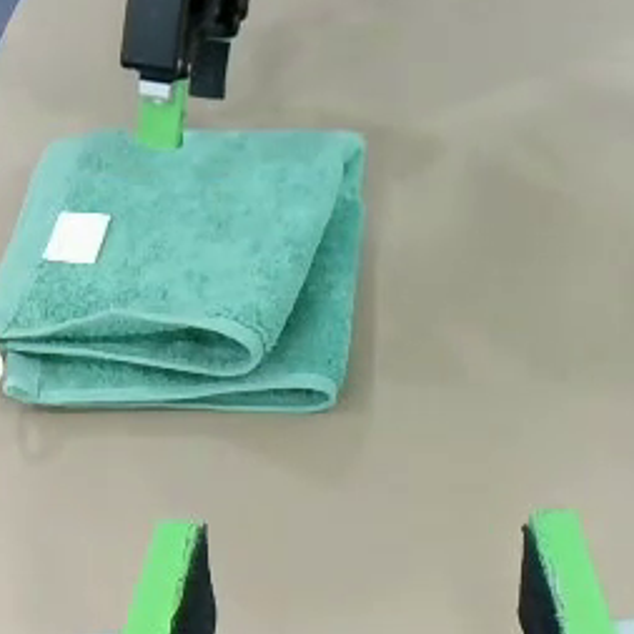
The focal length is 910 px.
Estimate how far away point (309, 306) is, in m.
0.451
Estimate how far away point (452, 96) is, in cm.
55.2
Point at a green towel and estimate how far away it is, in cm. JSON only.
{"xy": [214, 296], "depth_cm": 43.5}
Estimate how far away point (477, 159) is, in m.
0.522
